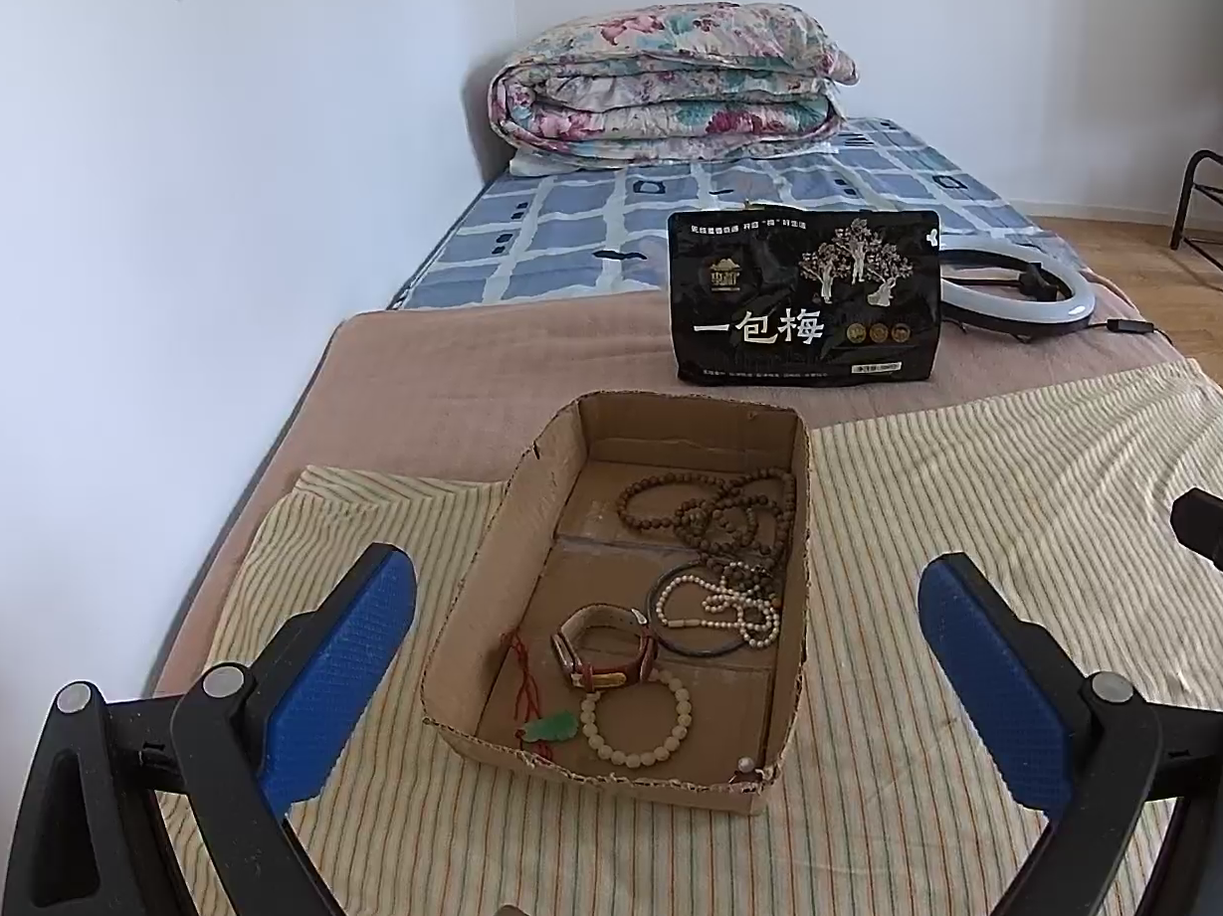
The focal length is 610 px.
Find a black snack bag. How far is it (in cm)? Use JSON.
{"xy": [804, 300], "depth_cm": 51.1}
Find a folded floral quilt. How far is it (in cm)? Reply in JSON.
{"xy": [670, 87], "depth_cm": 112.1}
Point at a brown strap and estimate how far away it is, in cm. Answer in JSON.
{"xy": [605, 648], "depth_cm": 32.9}
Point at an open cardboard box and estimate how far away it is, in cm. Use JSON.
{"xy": [461, 639], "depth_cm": 28.8}
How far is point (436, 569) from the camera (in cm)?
38.0
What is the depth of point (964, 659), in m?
0.09
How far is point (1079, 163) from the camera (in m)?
1.62
